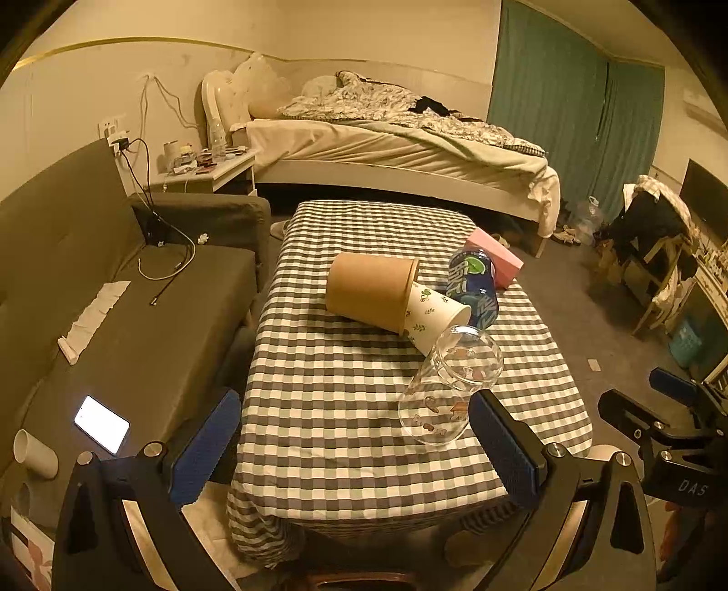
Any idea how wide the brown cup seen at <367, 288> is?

about 0.086m

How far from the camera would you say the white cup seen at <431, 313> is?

about 0.268m

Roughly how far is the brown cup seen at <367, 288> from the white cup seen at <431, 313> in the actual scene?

about 0.067m

